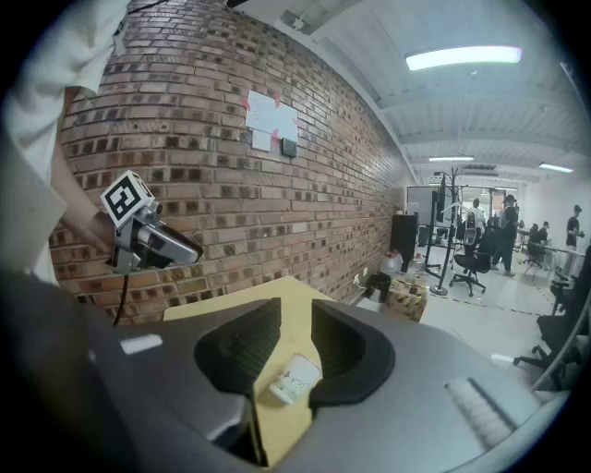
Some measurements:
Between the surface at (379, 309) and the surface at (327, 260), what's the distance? 1.063 meters
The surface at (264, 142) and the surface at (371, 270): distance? 1.799 meters
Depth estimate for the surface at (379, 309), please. 1.330 meters
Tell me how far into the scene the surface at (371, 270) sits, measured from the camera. 1.637 meters
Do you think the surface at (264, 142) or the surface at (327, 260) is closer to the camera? The surface at (264, 142)
